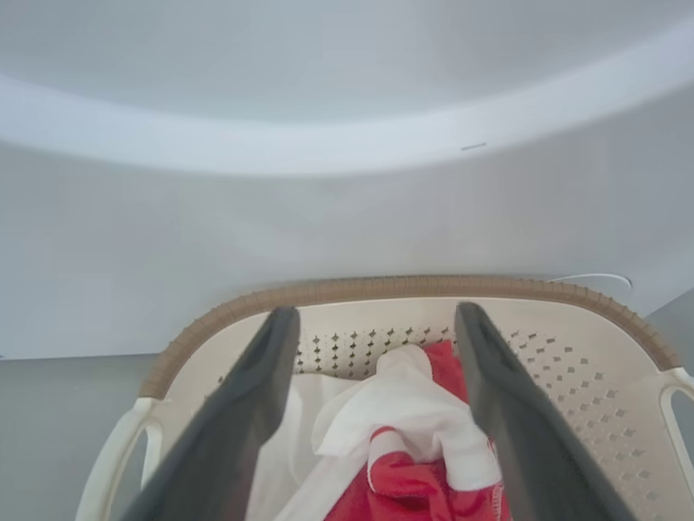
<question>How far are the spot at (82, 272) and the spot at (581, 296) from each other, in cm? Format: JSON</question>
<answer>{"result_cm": 26.7}</answer>
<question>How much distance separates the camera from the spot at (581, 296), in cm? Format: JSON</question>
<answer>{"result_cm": 21.5}</answer>
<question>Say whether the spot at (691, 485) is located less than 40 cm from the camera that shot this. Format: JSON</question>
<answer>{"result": true}</answer>
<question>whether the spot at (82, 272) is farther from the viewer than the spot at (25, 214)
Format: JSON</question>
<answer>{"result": true}</answer>
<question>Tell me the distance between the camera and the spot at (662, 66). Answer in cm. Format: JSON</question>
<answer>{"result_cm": 12.5}</answer>
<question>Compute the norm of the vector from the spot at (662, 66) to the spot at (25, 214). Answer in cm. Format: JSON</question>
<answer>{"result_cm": 25.4}</answer>
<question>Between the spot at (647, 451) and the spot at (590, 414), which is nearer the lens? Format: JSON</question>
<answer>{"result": "spot at (647, 451)"}</answer>
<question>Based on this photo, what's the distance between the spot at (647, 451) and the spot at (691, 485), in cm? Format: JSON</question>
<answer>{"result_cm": 2.5}</answer>
